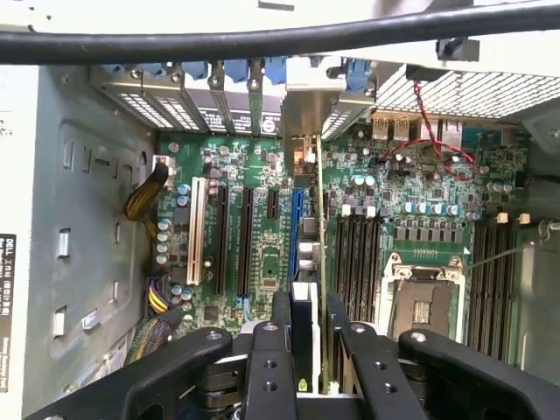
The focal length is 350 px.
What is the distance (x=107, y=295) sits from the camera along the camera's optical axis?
8.53 inches

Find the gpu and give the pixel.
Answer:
(304, 119)

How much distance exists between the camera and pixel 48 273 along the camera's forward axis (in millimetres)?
153

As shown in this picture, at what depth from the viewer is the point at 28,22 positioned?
0.13 meters

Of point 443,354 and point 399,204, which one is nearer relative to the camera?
point 443,354

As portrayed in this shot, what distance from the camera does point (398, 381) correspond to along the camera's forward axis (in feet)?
0.26

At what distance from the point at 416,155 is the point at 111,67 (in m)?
0.24

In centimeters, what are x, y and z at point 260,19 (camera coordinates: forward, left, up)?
(13.8, 0.8, 7.8)

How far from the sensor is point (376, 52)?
141 millimetres

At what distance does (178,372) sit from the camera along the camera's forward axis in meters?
0.09

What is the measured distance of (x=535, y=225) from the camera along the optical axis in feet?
0.97

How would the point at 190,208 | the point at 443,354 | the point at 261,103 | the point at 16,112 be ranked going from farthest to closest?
the point at 190,208 → the point at 261,103 → the point at 16,112 → the point at 443,354

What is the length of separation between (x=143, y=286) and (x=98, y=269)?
8.6cm

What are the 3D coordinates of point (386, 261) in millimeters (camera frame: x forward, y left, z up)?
(297, -92, -41)

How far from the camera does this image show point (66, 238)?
6.41 inches

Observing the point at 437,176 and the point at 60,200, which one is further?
the point at 437,176

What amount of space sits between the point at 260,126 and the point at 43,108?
0.14 meters

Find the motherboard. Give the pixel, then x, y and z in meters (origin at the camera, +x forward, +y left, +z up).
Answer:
[253, 175], at (0.290, 0.022, 0.032)

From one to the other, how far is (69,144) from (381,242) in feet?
0.78
